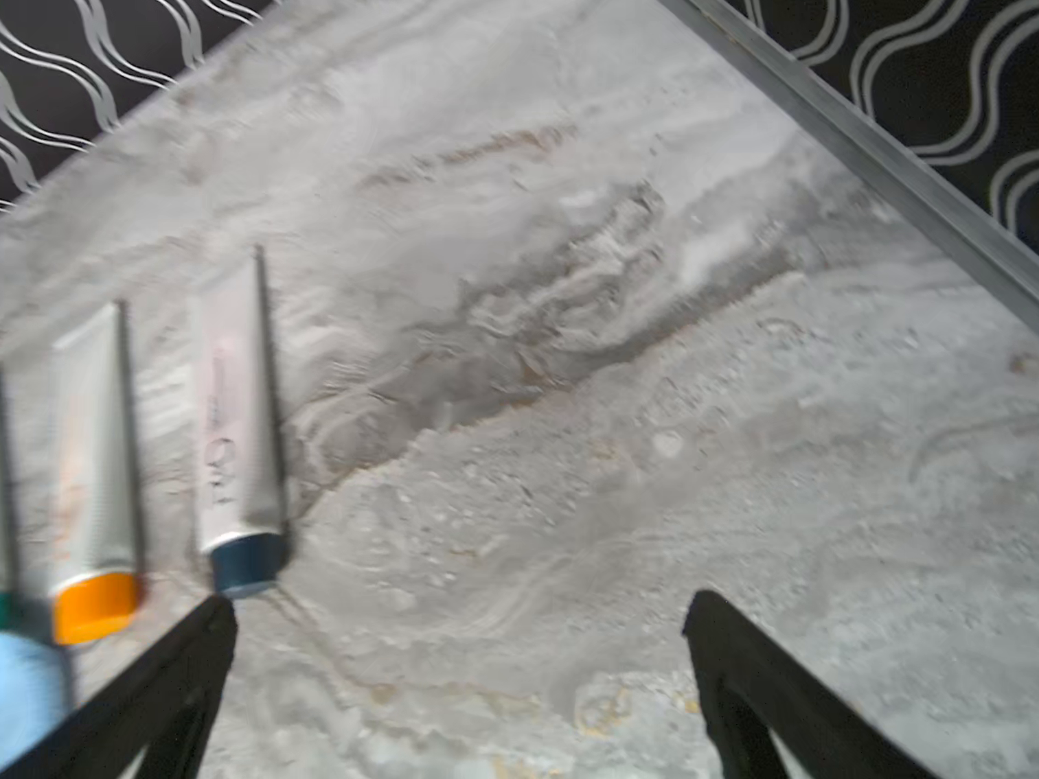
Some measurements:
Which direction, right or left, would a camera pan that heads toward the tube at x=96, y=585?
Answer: left
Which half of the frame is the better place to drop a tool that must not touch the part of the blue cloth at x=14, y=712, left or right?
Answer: right
